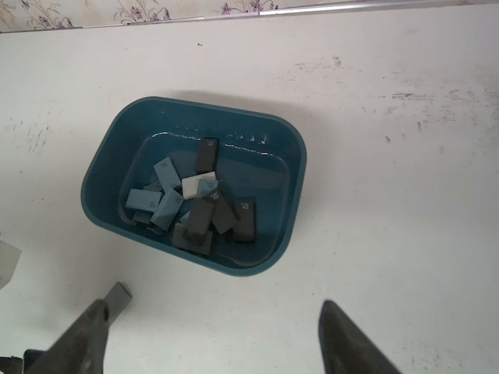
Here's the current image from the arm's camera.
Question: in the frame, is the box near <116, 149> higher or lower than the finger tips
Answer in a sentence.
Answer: The box near <116, 149> is higher in the frame.

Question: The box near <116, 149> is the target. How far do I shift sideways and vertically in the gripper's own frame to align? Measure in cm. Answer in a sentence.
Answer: To center the box near <116, 149> on the tool axis, the gripper moves 12.6 centimetres to the left and 7.9 centimetres down.

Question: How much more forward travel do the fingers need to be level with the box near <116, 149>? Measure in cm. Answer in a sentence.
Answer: Along the gripper's pointing direction, the box near <116, 149> lies ahead of the fingertips by 28.4 centimetres.

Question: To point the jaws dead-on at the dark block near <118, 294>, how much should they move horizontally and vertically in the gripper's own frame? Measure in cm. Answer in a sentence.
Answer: Aligning the claw with the dark block near <118, 294> in the gripper's frame takes 10.6 centimetres to the left and 19.6 centimetres down.

